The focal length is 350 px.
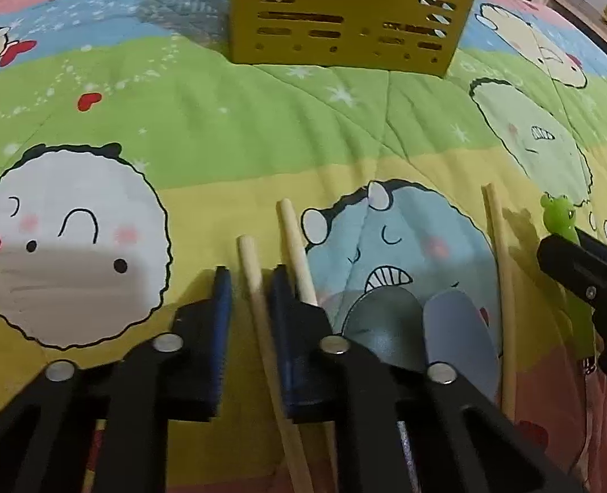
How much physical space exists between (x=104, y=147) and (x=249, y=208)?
7.4 centimetres

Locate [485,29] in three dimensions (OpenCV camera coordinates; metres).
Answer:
(0.193, -0.203, 0.268)

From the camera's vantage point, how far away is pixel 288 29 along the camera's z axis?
169mm

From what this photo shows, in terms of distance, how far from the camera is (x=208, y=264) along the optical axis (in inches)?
4.90

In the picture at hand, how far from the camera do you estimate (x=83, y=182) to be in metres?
0.128

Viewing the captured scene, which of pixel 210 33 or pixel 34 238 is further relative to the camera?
pixel 210 33

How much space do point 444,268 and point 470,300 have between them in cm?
1.9

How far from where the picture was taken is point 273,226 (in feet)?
0.446

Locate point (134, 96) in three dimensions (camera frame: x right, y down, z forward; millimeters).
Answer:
(-86, -76, 153)

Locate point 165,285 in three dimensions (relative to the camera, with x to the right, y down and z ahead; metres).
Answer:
(-0.048, 0.015, 0.117)

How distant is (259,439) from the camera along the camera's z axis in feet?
0.331

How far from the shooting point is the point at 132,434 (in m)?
0.049

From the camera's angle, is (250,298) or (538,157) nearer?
(250,298)

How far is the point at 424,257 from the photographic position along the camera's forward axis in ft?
0.460

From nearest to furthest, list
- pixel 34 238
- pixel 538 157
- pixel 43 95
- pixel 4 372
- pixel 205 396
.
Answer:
pixel 205 396, pixel 4 372, pixel 34 238, pixel 43 95, pixel 538 157

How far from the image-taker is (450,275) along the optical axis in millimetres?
138

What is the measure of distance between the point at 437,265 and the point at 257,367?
0.268 ft

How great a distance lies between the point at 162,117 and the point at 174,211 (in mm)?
55

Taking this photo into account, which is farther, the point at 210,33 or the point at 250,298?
the point at 210,33

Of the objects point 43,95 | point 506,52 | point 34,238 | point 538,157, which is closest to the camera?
point 34,238

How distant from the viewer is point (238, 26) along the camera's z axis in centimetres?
16.2

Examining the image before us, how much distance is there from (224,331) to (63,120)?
14.0cm

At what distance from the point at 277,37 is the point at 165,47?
2.70 inches
